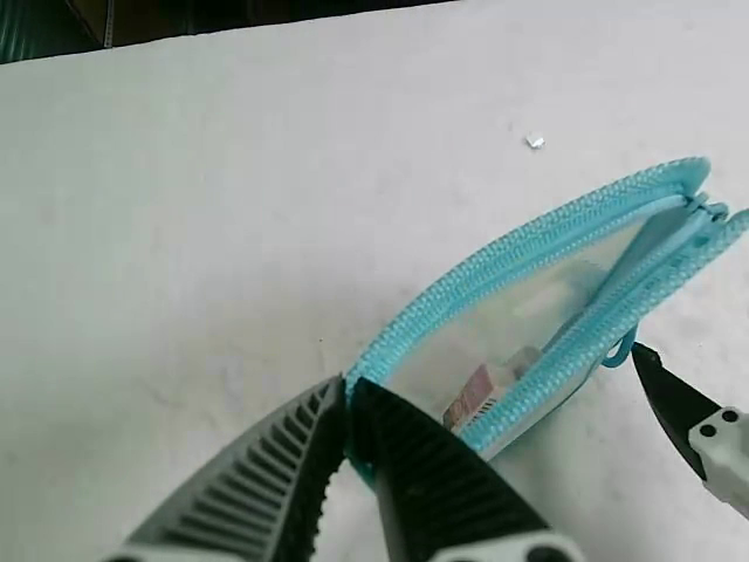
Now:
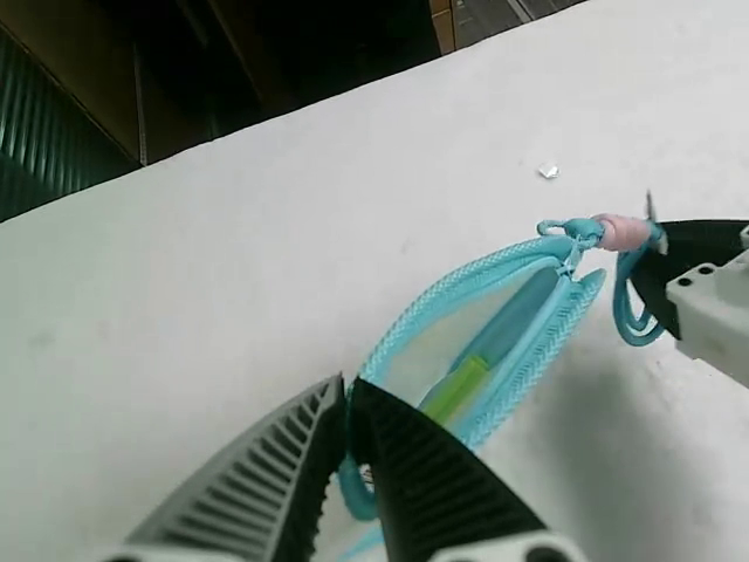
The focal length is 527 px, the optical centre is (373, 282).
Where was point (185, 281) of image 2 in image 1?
[143, 181]
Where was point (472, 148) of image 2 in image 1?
[464, 103]
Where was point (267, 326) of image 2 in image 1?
[225, 244]
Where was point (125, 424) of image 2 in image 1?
[59, 318]
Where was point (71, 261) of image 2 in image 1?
[20, 137]
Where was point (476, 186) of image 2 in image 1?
[461, 143]
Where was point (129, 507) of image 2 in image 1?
[53, 402]
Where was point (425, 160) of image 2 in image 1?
[415, 106]
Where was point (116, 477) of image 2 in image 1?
[43, 369]
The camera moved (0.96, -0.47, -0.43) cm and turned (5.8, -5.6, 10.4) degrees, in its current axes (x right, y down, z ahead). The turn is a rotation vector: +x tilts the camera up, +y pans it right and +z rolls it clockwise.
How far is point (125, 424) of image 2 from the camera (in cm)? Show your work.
Match in image 1: (59, 318)
Lens distortion: small
Without the rotation = (59, 318) rotated by (-5.8, 5.6, -10.4) degrees = (136, 419)
Disparity in x = 136 - 125 = 11 px
Pixels from centre = 136 - 373 = -237 px
Depth = (focal length * move right - pixels from centre * move ahead) / disparity = (527 * 0.96 - (-237) * (-0.43)) / 11 = (505.92 - 101.91) / 11 = 404.01 / 11 = 36.7 cm
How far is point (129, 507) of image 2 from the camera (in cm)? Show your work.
Match in image 1: (53, 402)
Lens distortion: small
Without the rotation = (53, 402) rotated by (-5.8, 5.6, -10.4) degrees = (141, 503)
Disparity in x = 141 - 129 = 12 px
Pixels from centre = 141 - 373 = -232 px
Depth = (focal length * move right - pixels from centre * move ahead) / disparity = (527 * 0.96 - (-232) * (-0.43)) / 12 = (505.92 - 99.76) / 12 = 406.16 / 12 = 33.8 cm
